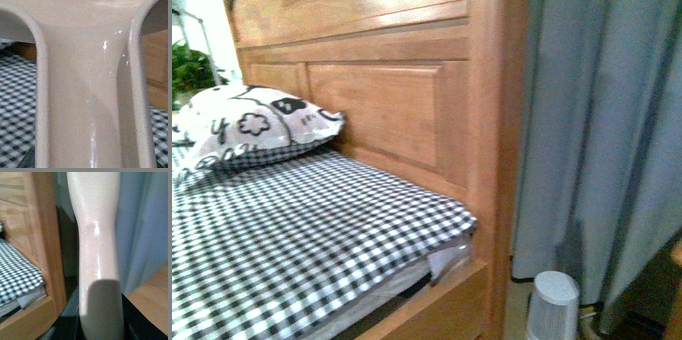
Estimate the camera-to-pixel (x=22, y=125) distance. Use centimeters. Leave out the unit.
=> 61.3
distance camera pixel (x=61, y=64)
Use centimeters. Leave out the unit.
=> 10.6
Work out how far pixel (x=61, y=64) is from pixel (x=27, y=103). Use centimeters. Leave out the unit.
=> 59.8
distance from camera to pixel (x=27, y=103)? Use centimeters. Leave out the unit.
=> 69.3
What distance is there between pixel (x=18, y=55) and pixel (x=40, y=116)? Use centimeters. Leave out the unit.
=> 88.7
